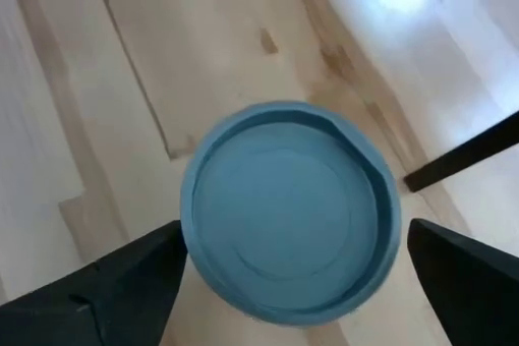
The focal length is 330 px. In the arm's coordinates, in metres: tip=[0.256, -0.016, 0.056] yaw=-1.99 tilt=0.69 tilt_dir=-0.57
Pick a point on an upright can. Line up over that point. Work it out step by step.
Upright can: at (289, 255)
Going straight down, the gripper lands at: (307, 239)
Offset right in the picture ≈ -0.008 m
Offset up in the picture ≈ -0.007 m
Picture right, in the arm's axes = (cos(yaw), sin(yaw)) = (cos(-1.99), sin(-1.99)) = (-0.407, -0.913)
Picture up, in the arm's axes = (-sin(yaw), cos(yaw)) = (0.913, -0.407)
Move = offset right × picture right + offset up × picture up = -0.008 × (-0.407, -0.913) + (-0.007) × (0.913, -0.407) = (-0.003, 0.010) m
Target = tip + move = (0.256, -0.016) + (-0.003, 0.010) = (0.253, -0.006) m
Length of the move = √((-0.003)² + 0.010²) = 0.010 m
Lined up already (within 0.02 m)? 0.010 < 0.02, so yes
